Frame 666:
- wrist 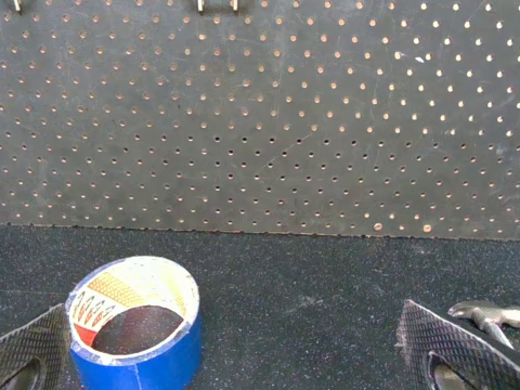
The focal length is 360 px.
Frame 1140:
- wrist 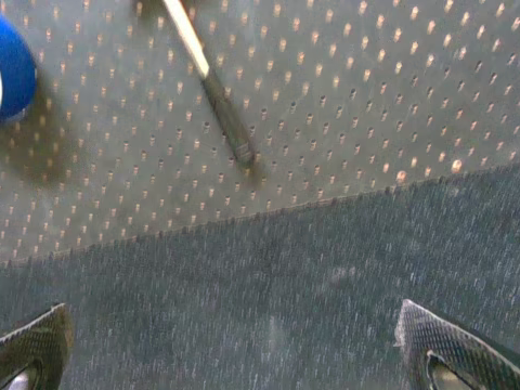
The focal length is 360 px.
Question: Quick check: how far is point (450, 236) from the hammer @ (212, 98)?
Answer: approximately 8.8 inches

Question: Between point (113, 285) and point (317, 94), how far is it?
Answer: approximately 9.9 inches

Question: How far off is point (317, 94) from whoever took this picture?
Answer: approximately 11.9 inches

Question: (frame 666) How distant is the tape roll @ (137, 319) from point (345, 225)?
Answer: approximately 8.7 inches

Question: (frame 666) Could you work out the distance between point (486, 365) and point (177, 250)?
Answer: approximately 12.2 inches

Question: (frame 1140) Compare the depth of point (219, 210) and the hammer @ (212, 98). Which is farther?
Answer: point (219, 210)

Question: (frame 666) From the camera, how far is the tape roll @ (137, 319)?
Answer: approximately 10.9 inches

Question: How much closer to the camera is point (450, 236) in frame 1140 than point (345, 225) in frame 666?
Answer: 3.3 inches

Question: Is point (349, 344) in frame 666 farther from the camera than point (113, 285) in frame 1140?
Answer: no

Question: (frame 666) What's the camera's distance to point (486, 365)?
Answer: approximately 2.7 inches

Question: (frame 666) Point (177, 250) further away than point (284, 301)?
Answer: yes

